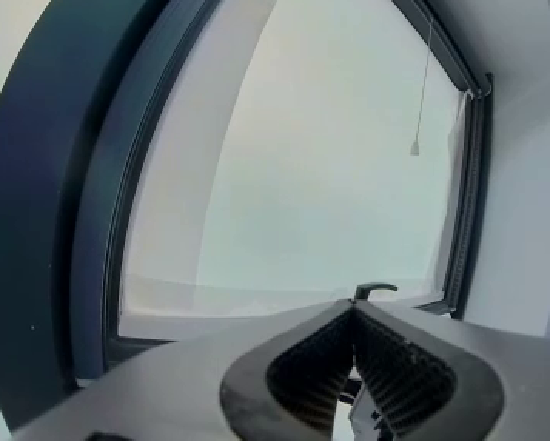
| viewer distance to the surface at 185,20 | 17.9 centimetres |
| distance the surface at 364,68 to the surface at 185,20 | 34.4 centimetres |
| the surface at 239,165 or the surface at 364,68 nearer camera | the surface at 239,165 |
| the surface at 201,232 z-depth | 31.0 centimetres |
